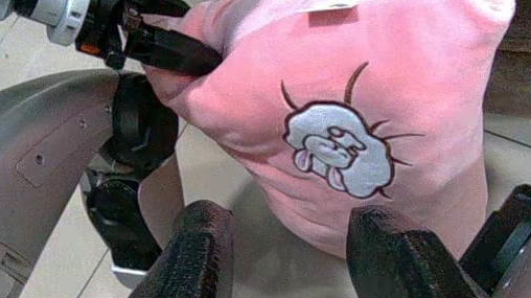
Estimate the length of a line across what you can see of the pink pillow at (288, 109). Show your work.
True size ≈ 21.7 cm
Edge pixels: (175, 111), (481, 108)
Apparent size = sqrt((481 - 175)^2 + (111 - 108)^2) = 306 px
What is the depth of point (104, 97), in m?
0.341
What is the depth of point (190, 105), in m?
0.319
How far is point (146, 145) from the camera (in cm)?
36.4
